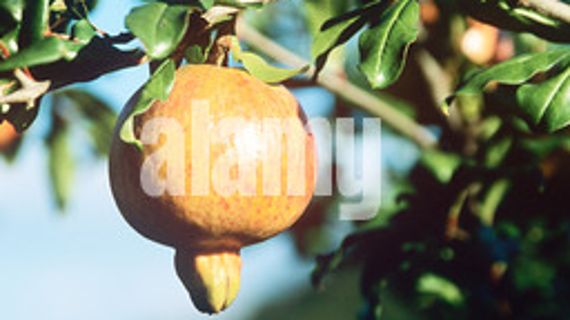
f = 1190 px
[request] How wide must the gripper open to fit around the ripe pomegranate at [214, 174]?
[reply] approx. 83 millimeters
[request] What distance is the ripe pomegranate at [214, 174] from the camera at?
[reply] approx. 404 millimeters
